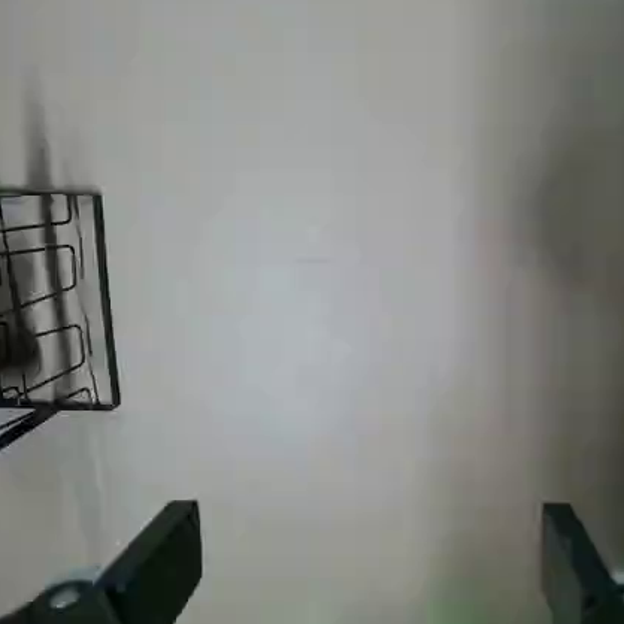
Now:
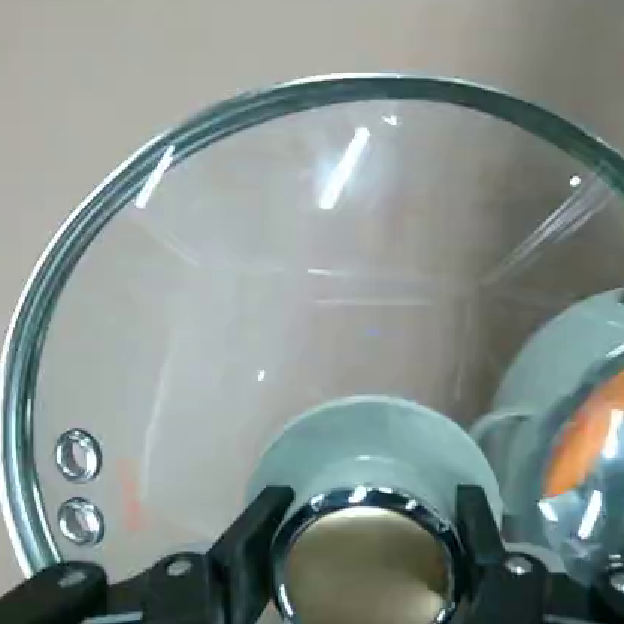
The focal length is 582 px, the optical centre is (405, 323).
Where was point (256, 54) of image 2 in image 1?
[445, 5]
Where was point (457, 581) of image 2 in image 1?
moved
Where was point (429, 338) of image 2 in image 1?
[619, 211]
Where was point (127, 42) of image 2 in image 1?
[341, 17]
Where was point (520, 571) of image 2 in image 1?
on the gripper
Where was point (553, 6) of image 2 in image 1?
out of view
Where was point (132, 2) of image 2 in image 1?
out of view
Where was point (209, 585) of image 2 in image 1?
on the gripper
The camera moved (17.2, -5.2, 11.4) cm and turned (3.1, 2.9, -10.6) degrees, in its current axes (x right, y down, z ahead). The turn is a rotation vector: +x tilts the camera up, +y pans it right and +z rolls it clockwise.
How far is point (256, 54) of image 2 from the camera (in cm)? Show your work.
Same point in image 1: (445, 5)
Lens distortion: small
Without the rotation = (445, 5) rotated by (-3.1, -2.9, 10.6) degrees = (468, 55)
Parallax in x = 468 − 256 = 212 px
Pixels from centre = 468 − 405 = 63 px
Depth = (focal length × move right − pixels from centre × move ahead) / parallax = (582 × 17.2 − 63 × 11.4) / 212 = (10010.4 − 718.2) / 212 = 9292.2 / 212 = 43.8 cm
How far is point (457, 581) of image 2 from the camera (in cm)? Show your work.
Same point in image 1: it moved, so can't triangulate
Estimated depth ≈ 13.0 cm
